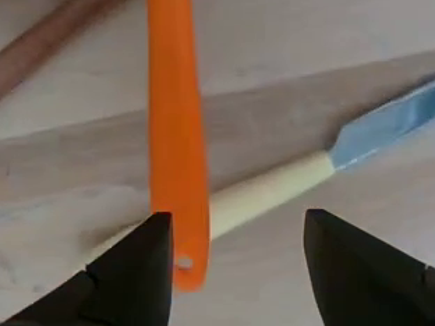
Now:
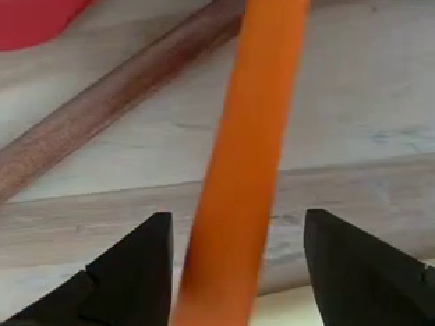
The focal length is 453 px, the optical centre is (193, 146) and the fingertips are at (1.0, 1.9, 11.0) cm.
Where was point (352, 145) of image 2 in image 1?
[221, 79]
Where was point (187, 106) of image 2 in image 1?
[95, 55]
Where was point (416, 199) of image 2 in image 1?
[271, 118]
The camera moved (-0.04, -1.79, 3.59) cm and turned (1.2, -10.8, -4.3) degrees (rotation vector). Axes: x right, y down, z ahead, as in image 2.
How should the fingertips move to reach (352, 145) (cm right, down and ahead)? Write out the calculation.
In image 1: (221, 79)
Lens distortion: small
With the camera's turn undone = (221, 79) rotated by (-1.2, 10.8, 4.3) degrees = (313, 92)
Shift in y = 92 − 145 = -53 px
Pixels from centre = 92 − 146 = -54 px
Depth = (focal length × move down − pixels from centre × move ahead) / shift = (453 × (-1.79) − (-54) × 3.59) / (-53) = (-810.87 − (-193.86)) / (-53) = -617.01 / (-53) = 11.6 cm
Right of the camera = (x − centre x) × depth / focal length = (352 − 193) × 11.6 / 453 = 4.1 cm
Down from the camera = (y − centre y) × depth / focal length = (145 − 146) × 11.6 / 453 = 0.0 cm
Offset = (right, down, depth) − fingertips = (4.1, 0.0, 11.6) − (1.0, 1.9, 11.0) = (3.1, -1.9, 0.6) cm
Is that point where the fingertips would close? maybe
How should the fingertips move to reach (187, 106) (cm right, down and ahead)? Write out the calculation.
In image 1: (95, 55)
Lens distortion: small
With the camera's turn undone = (95, 55) rotated by (-1.2, 10.8, 4.3) degrees = (189, 63)
Shift in y = 63 − 106 = -43 px
Pixels from centre = 63 − 146 = -83 px
Depth = (focal length × move down − pixels from centre × move ahead) / shift = (453 × (-1.79) − (-83) × 3.59) / (-43) = (-810.87 − (-297.97)) / (-43) = -512.9 / (-43) = 11.9 cm
Right of the camera = (x − centre x) × depth / focal length = (187 − 193) × 11.9 / 453 = -0.2 cm
Down from the camera = (y − centre y) × depth / focal length = (106 − 146) × 11.9 / 453 = -1.1 cm
Offset = (right, down, depth) − fingertips = (-0.2, -1.1, 11.9) − (1.0, 1.9, 11.0) = (-1.2, -3.0, 0.9) cm
Is that point where the fingertips would close? no
